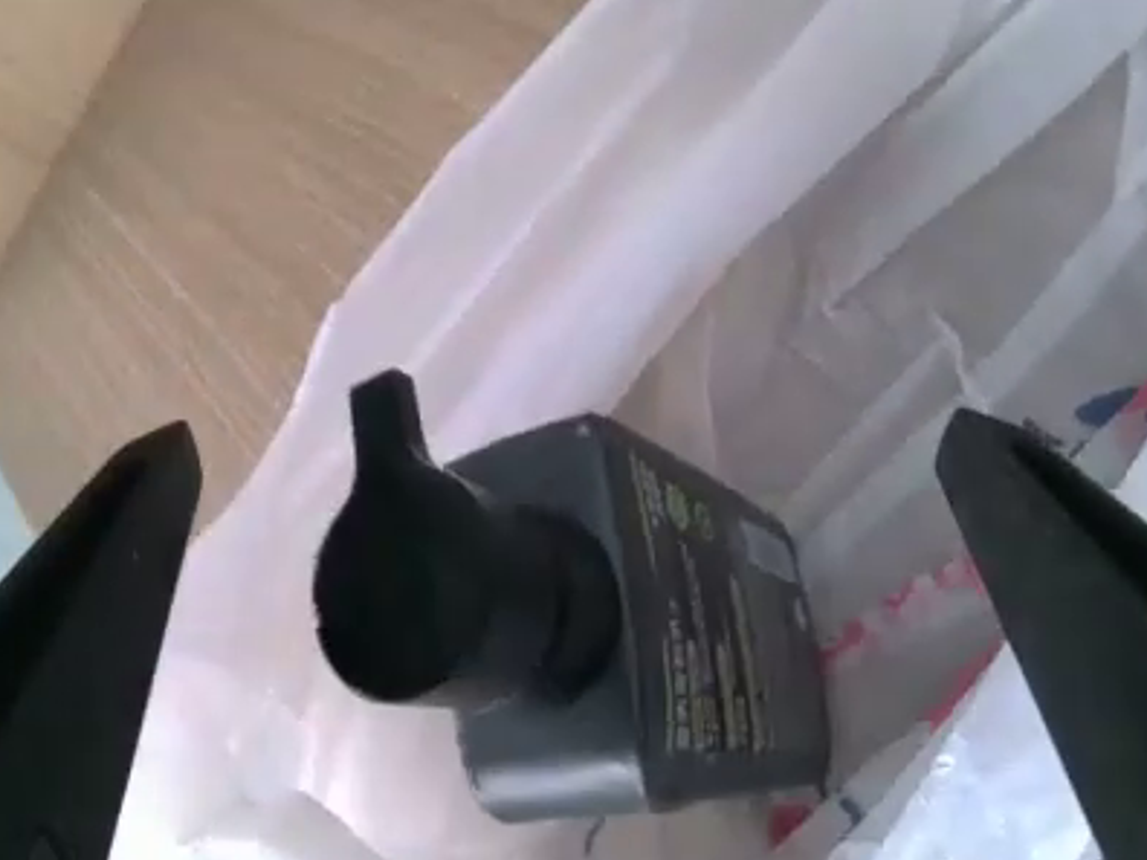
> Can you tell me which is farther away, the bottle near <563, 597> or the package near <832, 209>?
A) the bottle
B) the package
B)
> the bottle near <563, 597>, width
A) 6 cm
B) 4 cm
A)
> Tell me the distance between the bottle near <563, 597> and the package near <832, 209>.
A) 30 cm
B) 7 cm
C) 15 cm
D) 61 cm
C)
